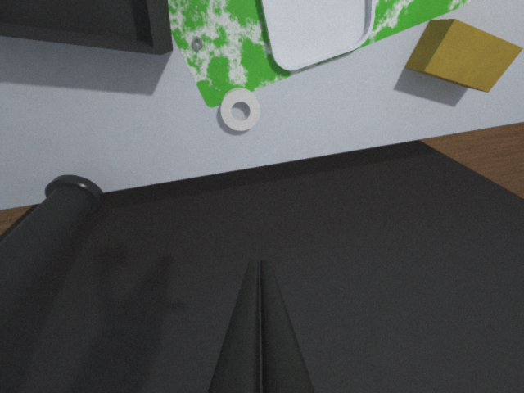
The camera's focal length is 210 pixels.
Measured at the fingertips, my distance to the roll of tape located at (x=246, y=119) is 29.2 cm.
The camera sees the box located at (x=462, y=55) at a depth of 32.5 cm.
